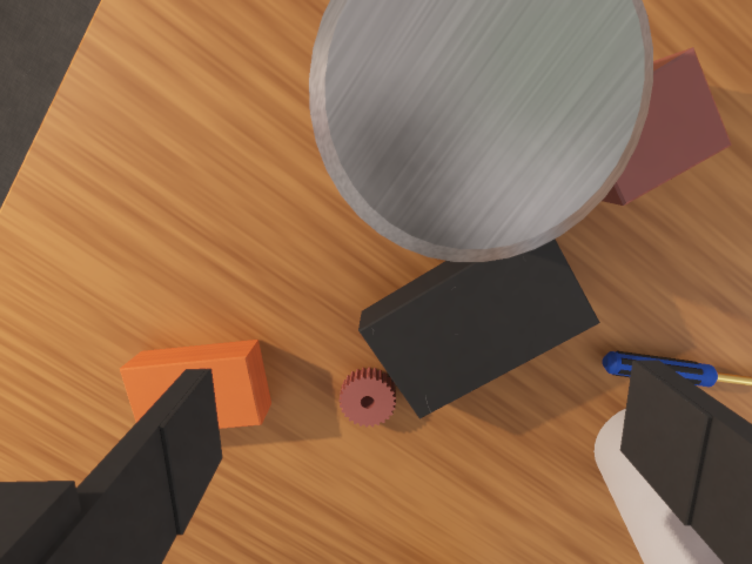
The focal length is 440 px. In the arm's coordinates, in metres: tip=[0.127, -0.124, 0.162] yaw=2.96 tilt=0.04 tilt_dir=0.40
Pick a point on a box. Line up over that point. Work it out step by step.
Box: at (474, 323)
Spot straight below the gripper: (404, 275)
Offset right in the picture ≈ 0.029 m
Offset up in the picture ≈ -0.015 m
Picture right, in the arm's axes = (cos(yaw), sin(yaw)) = (cos(2.96), sin(2.96)) = (-0.984, 0.181)
Picture up, in the arm's axes = (-sin(yaw), cos(yaw)) = (-0.181, -0.984)
Move = offset right · picture right + offset up · picture up = 0.029 · (-0.984, 0.181) + (-0.015) · (-0.181, -0.984) = (-0.026, 0.020) m
New position = tip + move = (0.127, -0.124) + (-0.026, 0.020) = (0.101, -0.104) m
Distance to move = √((-0.026)² + 0.020²) = 0.033 m
Lined up before the move (within 0.02 m)? 0.033 ≥ 0.02, so no
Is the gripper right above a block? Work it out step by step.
Block: at (229, 377)
Spot straight below the gripper: (404, 275)
Offset right in the picture ≈ -0.084 m
Offset up in the picture ≈ -0.044 m
Picture right, in the arm's axes = (cos(yaw), sin(yaw)) = (cos(2.96), sin(2.96)) = (-0.984, 0.181)
Picture up, in the arm's axes = (-sin(yaw), cos(yaw)) = (-0.181, -0.984)
Move = offset right · picture right + offset up · picture up = -0.084 · (-0.984, 0.181) + (-0.044) · (-0.181, -0.984) = (0.091, 0.028) m
New position = tip + move = (0.127, -0.124) + (0.091, 0.028) = (0.218, -0.096) m
Distance to move = √(0.091² + 0.028²) = 0.095 m
Lined up (within 0.02 m)? 0.095 ≥ 0.02, so no
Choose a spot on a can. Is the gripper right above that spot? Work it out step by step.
Can: at (478, 115)
Spot straight below the gripper: (404, 275)
Offset right in the picture ≈ 0.011 m
Offset up in the picture ≈ 0.065 m
Picture right, in the arm's axes = (cos(yaw), sin(yaw)) = (cos(2.96), sin(2.96)) = (-0.984, 0.181)
Picture up, in the arm's axes = (-sin(yaw), cos(yaw)) = (-0.181, -0.984)
Move = offset right · picture right + offset up · picture up = 0.011 · (-0.984, 0.181) + 0.065 · (-0.181, -0.984) = (-0.023, -0.062) m
New position = tip + move = (0.127, -0.124) + (-0.023, -0.062) = (0.104, -0.186) m
Distance to move = √((-0.023)² + (-0.062)²) = 0.066 m
Lined up (within 0.02 m)? 0.066 ≥ 0.02, so no
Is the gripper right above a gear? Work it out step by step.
Gear: at (367, 405)
Spot straight below the gripper: (404, 275)
Offset right in the picture ≈ -0.020 m
Offset up in the picture ≈ -0.068 m
Picture right, in the arm's axes = (cos(yaw), sin(yaw)) = (cos(2.96), sin(2.96)) = (-0.984, 0.181)
Picture up, in the arm's axes = (-sin(yaw), cos(yaw)) = (-0.181, -0.984)
Move = offset right · picture right + offset up · picture up = -0.020 · (-0.984, 0.181) + (-0.068) · (-0.181, -0.984) = (0.032, 0.063) m
New position = tip + move = (0.127, -0.124) + (0.032, 0.063) = (0.159, -0.061) m
Distance to move = √(0.032² + 0.063²) = 0.071 m
Lined up (within 0.02 m)? 0.071 ≥ 0.02, so no
